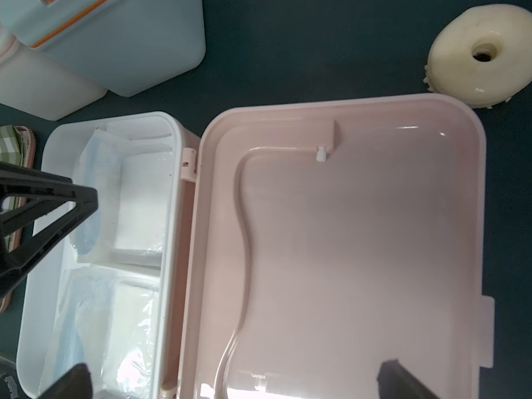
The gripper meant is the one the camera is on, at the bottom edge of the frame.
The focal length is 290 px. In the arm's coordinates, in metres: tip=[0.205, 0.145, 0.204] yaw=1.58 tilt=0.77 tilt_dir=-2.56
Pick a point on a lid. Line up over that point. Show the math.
Lid: pixel (336, 272)
Going straight down, the gripper lands at: (304, 328)
Gap right in the picture: about 0.020 m
Gap up in the picture: about 0.033 m
Picture right, in the arm's axes = (cos(yaw), sin(yaw)) = (cos(1.58), sin(1.58)) = (-0.009, 1.000)
Picture up, in the arm's axes = (-sin(yaw), cos(yaw)) = (-1.000, -0.009)
Move = gap right * picture right + gap up * picture up = 0.020 * (-0.009, 1.000) + 0.033 * (-1.000, -0.009) = (-0.033, 0.020) m
Target = tip + move = (0.205, 0.145) + (-0.033, 0.020) = (0.172, 0.165) m
Length of the move = sqrt((-0.033)^2 + 0.020^2) = 0.039 m
Lined up already (within 0.02 m)? 0.039 >= 0.02, so no
